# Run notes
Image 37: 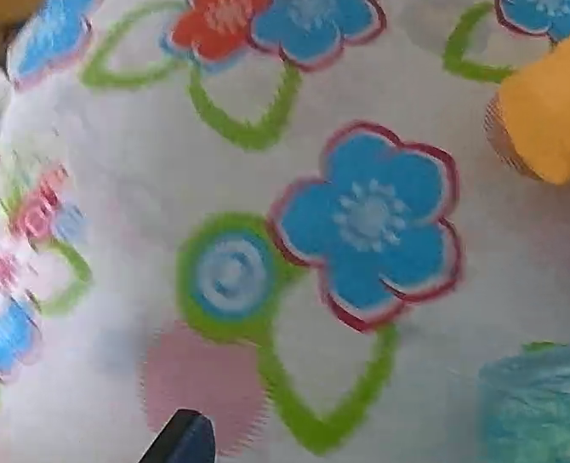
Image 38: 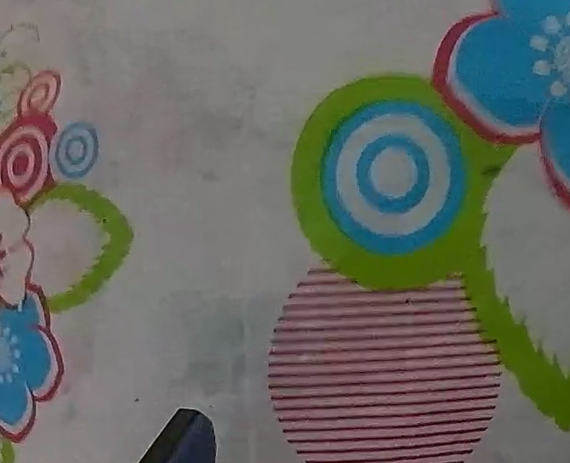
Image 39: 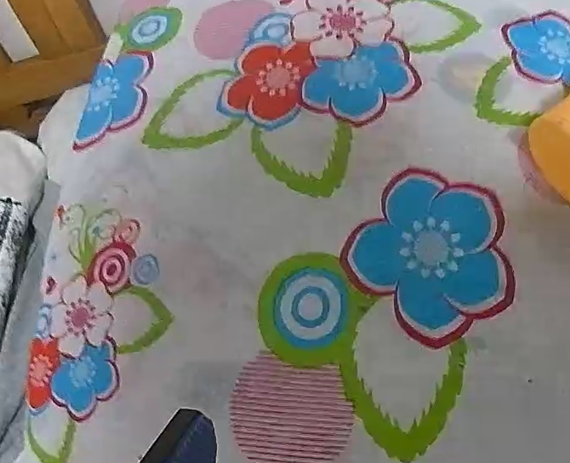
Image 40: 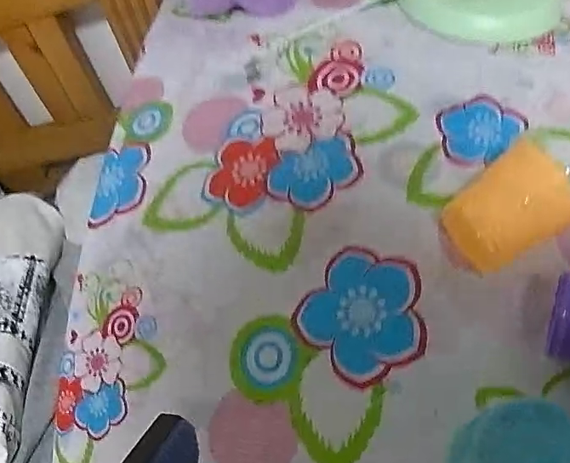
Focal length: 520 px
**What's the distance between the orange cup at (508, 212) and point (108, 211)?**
About 31.1 cm.

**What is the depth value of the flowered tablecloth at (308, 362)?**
About 32.8 cm.

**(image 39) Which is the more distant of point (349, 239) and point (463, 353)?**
Point (349, 239).

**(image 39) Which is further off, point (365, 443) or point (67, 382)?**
Point (67, 382).

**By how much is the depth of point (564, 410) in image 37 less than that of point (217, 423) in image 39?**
8.8 cm.

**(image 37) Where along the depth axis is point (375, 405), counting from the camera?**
About 20.9 cm.

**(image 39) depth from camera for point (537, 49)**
About 31.4 cm.

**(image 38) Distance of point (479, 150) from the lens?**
About 13.0 cm.

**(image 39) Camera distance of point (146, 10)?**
About 38.7 cm.

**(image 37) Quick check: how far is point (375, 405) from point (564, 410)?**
About 8.3 cm.

